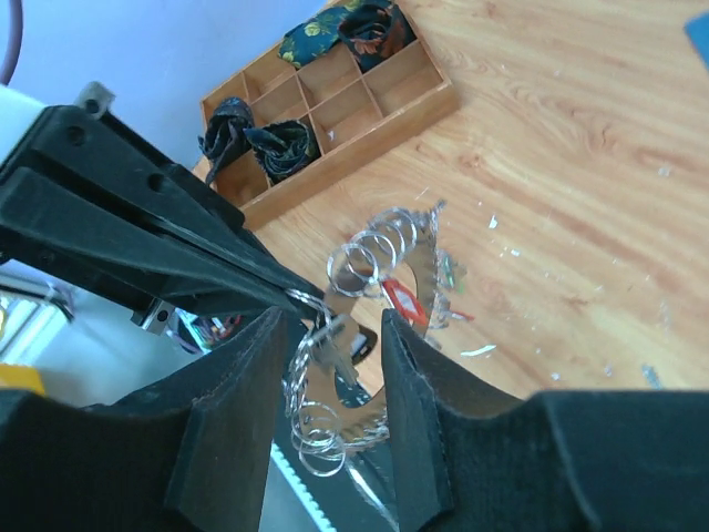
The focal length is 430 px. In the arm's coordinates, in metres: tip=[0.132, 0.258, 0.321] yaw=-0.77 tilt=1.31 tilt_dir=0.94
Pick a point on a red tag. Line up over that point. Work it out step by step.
Red tag: at (404, 302)
Going straight down, the gripper lands at: (494, 401)
Error right in the picture ≈ 0.005 m (as if seen from straight overhead; perspective puts the point's pixel left of the landing spot)
Error up in the picture ≈ 0.024 m
Picture right, in the arm's axes = (cos(yaw), sin(yaw)) = (cos(-0.77), sin(-0.77)) = (0.718, -0.696)
Picture up, in the arm's axes = (-sin(yaw), cos(yaw)) = (0.696, 0.718)
Move = error right × picture right + error up × picture up = 0.005 × (0.718, -0.696) + 0.024 × (0.696, 0.718) = (0.020, 0.014) m
Target = tip + move = (0.132, 0.258) + (0.020, 0.014) = (0.152, 0.272) m
Length of the move = √(0.020² + 0.014²) = 0.024 m
Lined up before the move (within 0.02 m)? 0.024 ≥ 0.02, so no
